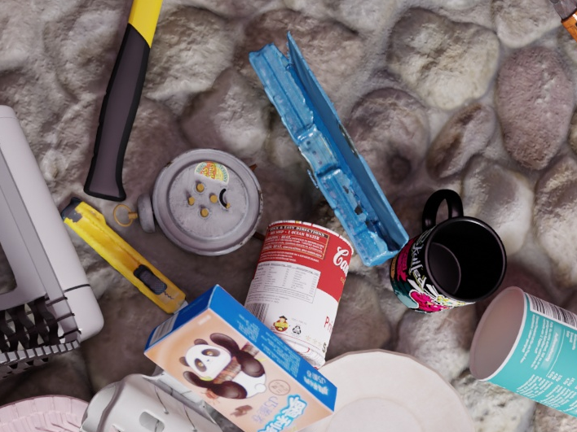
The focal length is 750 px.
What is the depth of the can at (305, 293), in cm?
70.1
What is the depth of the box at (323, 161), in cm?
72.3
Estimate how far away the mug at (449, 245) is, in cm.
73.7
